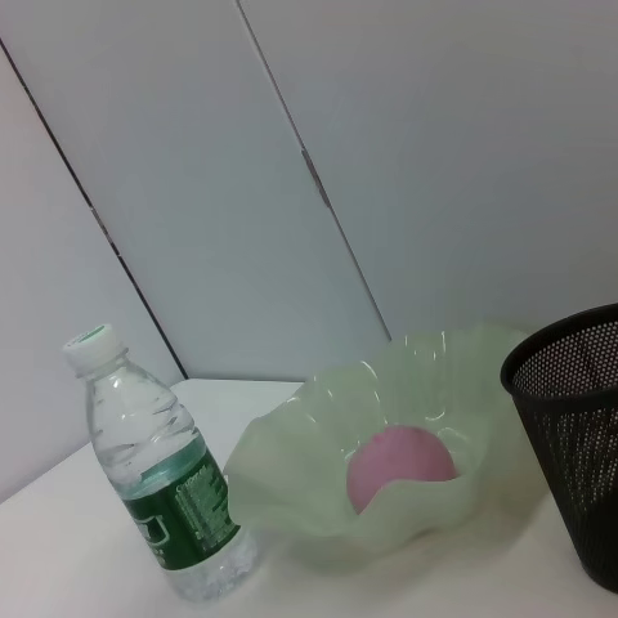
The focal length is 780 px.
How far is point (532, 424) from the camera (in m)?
0.33
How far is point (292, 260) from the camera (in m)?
0.67
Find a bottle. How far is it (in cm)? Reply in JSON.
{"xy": [157, 462], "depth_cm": 45.4}
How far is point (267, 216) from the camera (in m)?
0.66
